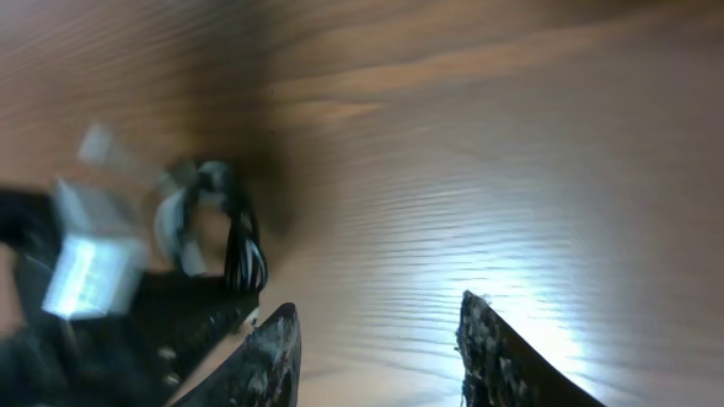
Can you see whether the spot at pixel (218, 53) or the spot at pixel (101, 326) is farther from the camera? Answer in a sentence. Between the spot at pixel (218, 53) and the spot at pixel (101, 326), the object deeper in the scene is the spot at pixel (218, 53).
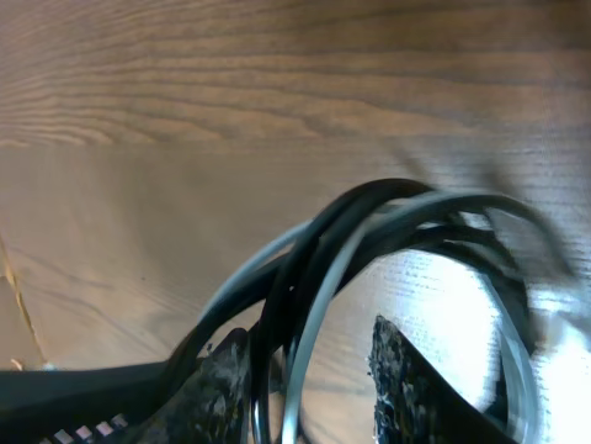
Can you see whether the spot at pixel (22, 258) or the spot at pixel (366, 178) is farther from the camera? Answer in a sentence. Between the spot at pixel (22, 258) and the spot at pixel (366, 178), the object deeper in the scene is the spot at pixel (22, 258).
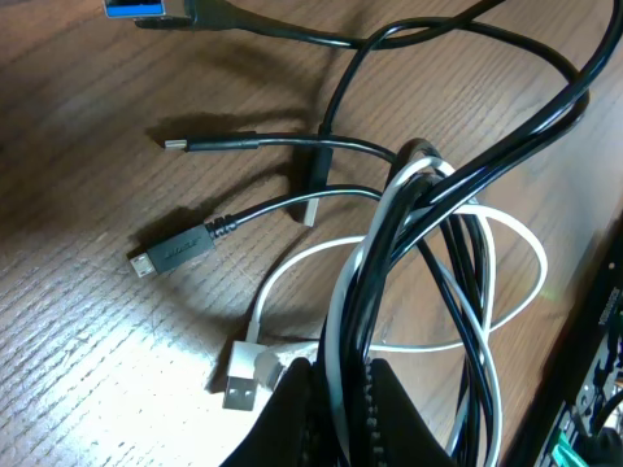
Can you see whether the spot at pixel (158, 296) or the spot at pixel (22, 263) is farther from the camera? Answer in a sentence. Between the spot at pixel (158, 296) and the spot at pixel (22, 263), the object deeper in the scene is the spot at pixel (158, 296).
